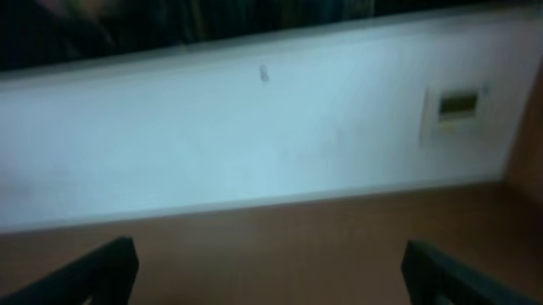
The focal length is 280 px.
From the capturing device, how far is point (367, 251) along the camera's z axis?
1.837ft

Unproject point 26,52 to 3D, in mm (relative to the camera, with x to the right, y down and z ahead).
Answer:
(-514, -209, 579)

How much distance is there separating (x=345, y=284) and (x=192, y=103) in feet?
1.570

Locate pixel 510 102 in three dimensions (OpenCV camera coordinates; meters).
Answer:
(0.538, -0.108, 0.608)

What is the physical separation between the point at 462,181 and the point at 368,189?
242 mm

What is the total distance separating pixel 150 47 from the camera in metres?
0.575

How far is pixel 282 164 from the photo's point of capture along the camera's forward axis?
0.686m

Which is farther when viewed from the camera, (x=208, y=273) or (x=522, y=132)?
(x=522, y=132)

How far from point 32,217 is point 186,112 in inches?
21.92

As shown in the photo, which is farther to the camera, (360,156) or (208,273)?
(360,156)

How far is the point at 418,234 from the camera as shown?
580mm

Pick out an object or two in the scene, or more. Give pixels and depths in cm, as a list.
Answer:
- white wall [254, 135]: 64.6 cm
- small white panel [456, 108]: 61.4 cm

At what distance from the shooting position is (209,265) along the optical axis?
58.1cm

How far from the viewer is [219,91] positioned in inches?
23.40

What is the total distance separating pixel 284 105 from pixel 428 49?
1.027ft

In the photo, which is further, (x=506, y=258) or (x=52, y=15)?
(x=52, y=15)

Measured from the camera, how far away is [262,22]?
553 millimetres

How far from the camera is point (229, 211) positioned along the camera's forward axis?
72.9 centimetres
